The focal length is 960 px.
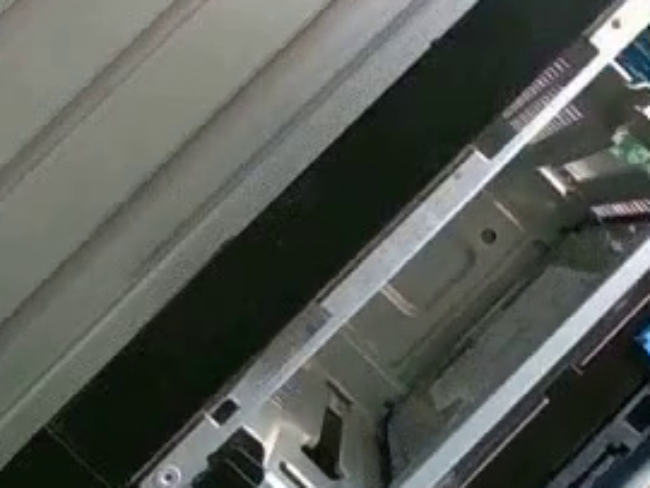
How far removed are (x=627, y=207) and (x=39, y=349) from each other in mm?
219

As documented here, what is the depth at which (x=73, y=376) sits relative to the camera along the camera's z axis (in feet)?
1.205

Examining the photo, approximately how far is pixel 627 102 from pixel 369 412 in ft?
0.581

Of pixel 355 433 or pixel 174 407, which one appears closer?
pixel 174 407

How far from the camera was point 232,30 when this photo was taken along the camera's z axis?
362 mm

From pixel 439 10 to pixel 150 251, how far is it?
0.141 meters

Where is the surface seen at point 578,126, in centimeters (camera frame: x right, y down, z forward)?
(7.1, -3.3, 26.0)

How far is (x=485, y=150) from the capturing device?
0.190 meters

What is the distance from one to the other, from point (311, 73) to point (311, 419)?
0.146 m

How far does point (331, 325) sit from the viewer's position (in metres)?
0.193

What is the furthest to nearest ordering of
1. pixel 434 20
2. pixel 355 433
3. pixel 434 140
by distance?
pixel 434 20 → pixel 355 433 → pixel 434 140

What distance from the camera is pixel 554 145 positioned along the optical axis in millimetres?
303

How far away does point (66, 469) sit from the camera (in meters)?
0.188

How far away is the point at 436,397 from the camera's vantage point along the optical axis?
0.972ft

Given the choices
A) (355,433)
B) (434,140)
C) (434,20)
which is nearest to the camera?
(434,140)

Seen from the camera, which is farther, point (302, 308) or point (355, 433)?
point (355, 433)

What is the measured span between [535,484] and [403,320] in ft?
0.502

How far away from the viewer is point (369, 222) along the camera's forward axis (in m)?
0.185

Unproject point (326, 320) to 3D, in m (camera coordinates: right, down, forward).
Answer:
(0.001, 0.015, 0.192)

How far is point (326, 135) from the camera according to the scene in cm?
36.1

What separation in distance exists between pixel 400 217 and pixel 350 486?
0.080 meters

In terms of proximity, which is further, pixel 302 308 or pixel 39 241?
pixel 39 241

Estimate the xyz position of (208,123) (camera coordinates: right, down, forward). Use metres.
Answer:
(-0.042, -0.045, 0.363)
